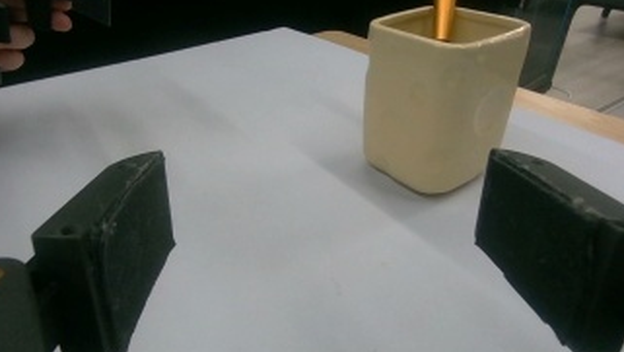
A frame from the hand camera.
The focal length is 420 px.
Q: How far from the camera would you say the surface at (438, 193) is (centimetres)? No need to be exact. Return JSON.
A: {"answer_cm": 31}
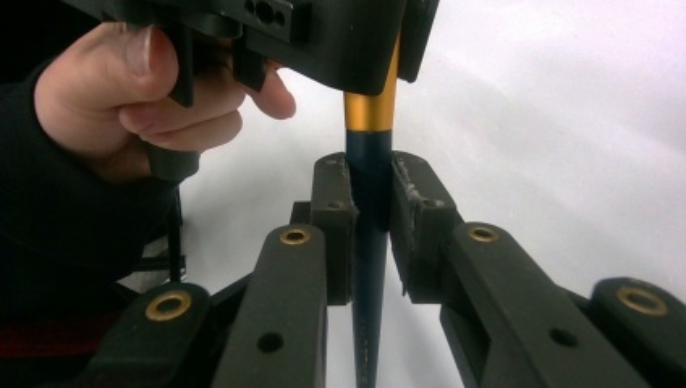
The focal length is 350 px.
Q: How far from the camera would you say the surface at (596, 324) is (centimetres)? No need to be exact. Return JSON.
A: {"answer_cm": 6}
